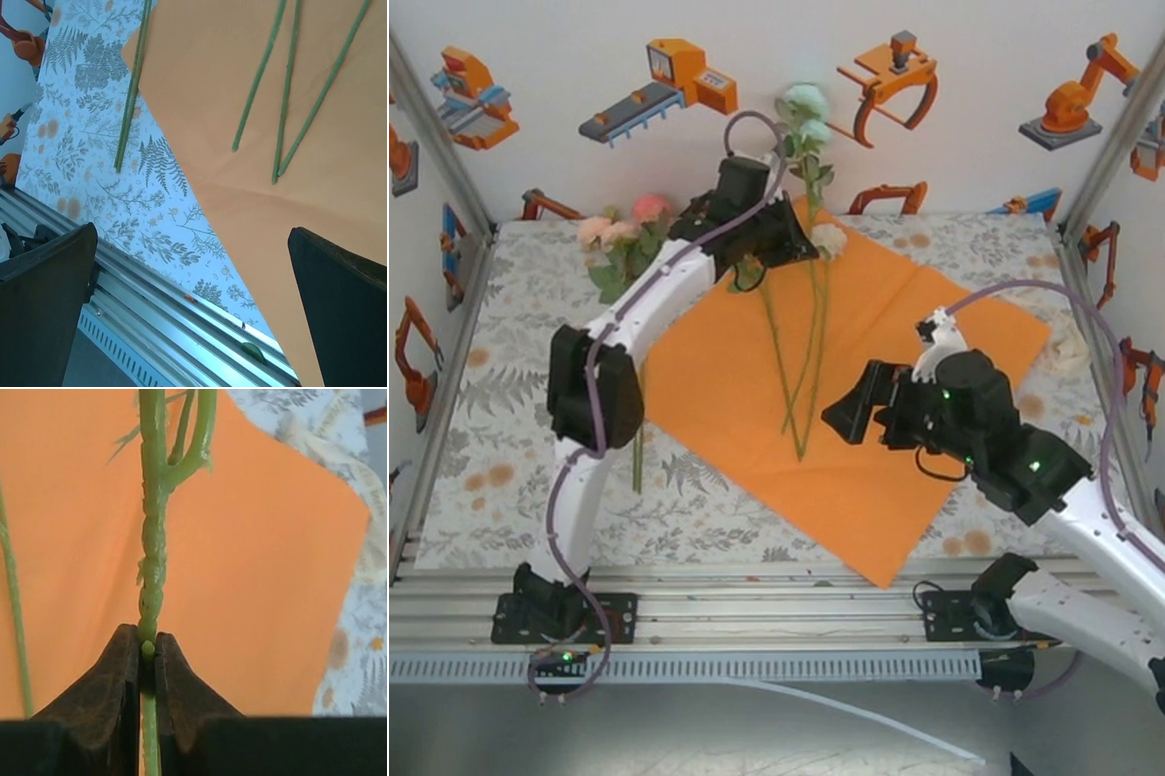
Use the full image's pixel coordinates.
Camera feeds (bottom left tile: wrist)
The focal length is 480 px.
<question>What's the camera's distance to the paper @ (271, 578)?</question>
<answer>46.7 cm.</answer>
<question>Could you estimate how far point (101, 528) is from the camera?</question>
<answer>33.4 cm.</answer>
<question>Which one is deeper in the image, the ribbon @ (375, 528) or point (250, 512)?</question>
<answer>The ribbon @ (375, 528).</answer>
<question>Which object has the greater depth, point (326, 582) or point (370, 707)?</question>
<answer>Point (370, 707).</answer>
